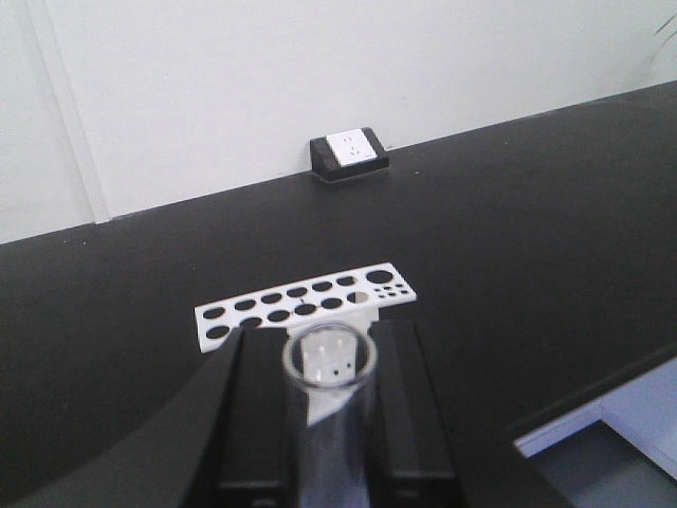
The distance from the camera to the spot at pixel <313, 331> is 107 millimeters.
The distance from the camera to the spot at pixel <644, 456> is 1312 millimeters.
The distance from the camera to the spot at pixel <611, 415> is 1365 millimeters.
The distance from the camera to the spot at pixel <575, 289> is 673 millimeters.
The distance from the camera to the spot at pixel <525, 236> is 802 millimeters.
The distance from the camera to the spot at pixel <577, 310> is 636 millimeters.
